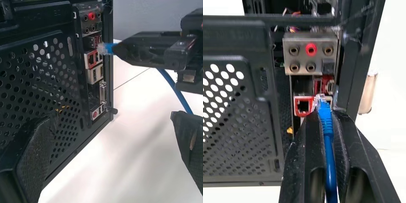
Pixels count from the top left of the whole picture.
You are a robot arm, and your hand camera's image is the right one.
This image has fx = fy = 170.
The red-framed port located at [303, 105] is at a depth of 5.9 in.
Pixel [229, 76] is at a depth of 5.0 in.
The picture puts pixel [267, 70] at a depth of 5.0 in.
